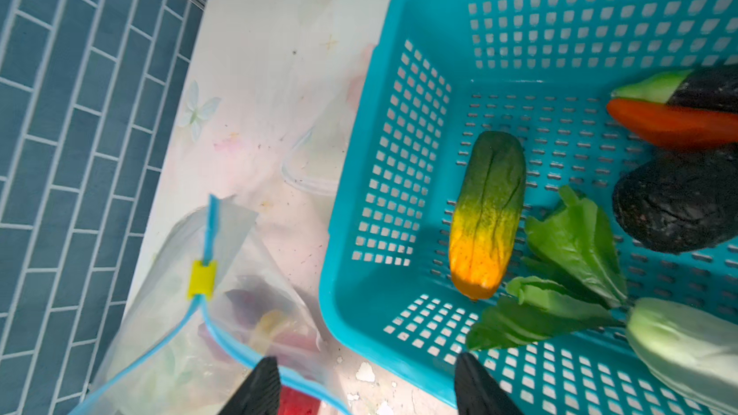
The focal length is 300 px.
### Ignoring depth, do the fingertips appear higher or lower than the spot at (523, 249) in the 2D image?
lower

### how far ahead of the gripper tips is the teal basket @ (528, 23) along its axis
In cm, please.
19.3cm

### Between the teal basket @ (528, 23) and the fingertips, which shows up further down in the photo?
the fingertips

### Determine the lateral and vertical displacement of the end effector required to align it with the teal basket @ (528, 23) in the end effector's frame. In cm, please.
right: 12.7cm, up: 9.5cm

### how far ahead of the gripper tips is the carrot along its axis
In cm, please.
13.2cm

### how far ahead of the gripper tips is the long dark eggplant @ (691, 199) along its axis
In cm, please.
8.4cm

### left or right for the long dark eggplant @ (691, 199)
right

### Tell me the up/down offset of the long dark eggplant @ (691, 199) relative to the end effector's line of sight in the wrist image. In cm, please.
up: 1.3cm

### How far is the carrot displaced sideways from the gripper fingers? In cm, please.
right: 20.6cm

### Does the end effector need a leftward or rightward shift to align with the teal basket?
right

